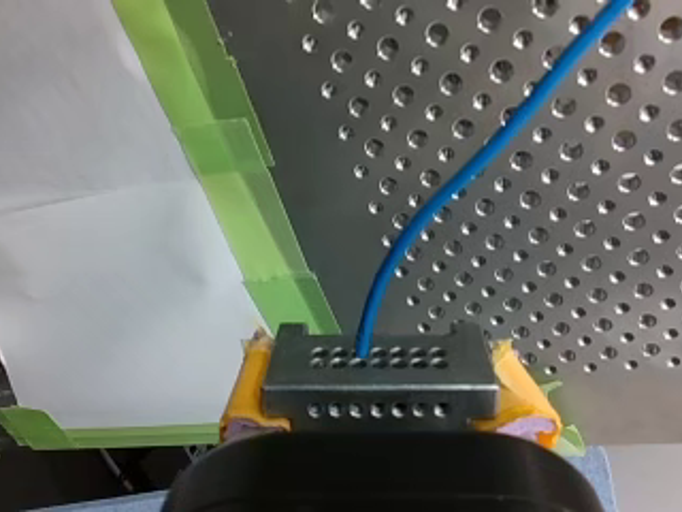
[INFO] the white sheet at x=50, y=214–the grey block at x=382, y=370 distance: 314 millimetres
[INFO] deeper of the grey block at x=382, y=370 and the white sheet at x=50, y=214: The white sheet
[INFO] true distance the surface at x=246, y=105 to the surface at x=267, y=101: 11 millimetres
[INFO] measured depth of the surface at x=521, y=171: 275 millimetres
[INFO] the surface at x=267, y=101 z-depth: 285 millimetres
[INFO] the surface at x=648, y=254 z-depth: 286 millimetres
